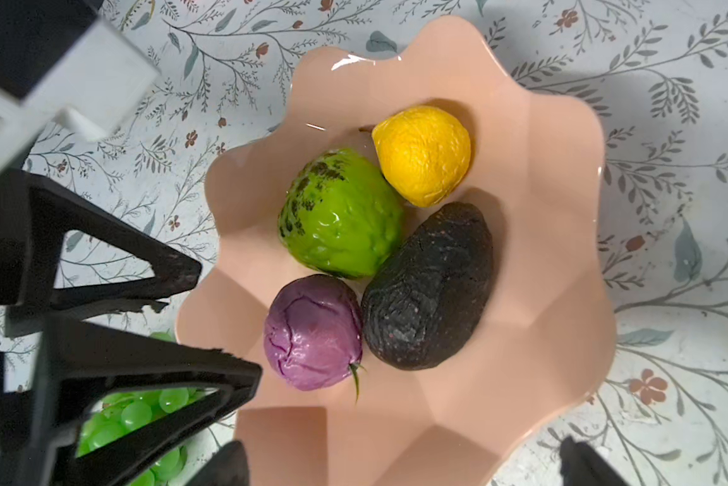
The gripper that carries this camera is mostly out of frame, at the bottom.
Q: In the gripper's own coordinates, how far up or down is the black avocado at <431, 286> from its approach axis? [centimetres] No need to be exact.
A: Down by 3 cm
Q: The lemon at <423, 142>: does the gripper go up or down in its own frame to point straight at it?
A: Up
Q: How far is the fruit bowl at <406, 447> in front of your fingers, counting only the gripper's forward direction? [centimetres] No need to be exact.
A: 8 cm
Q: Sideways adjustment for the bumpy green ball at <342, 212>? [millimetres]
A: Left by 32 mm
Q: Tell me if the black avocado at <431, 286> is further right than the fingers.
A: Yep
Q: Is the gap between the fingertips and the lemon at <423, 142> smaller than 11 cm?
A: Nope
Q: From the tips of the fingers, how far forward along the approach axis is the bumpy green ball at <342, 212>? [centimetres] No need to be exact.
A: 14 cm
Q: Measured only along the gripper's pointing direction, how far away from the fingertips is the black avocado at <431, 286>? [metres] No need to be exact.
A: 0.11 m
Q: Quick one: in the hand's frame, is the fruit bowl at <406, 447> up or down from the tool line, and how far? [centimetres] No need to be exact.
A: Down by 10 cm
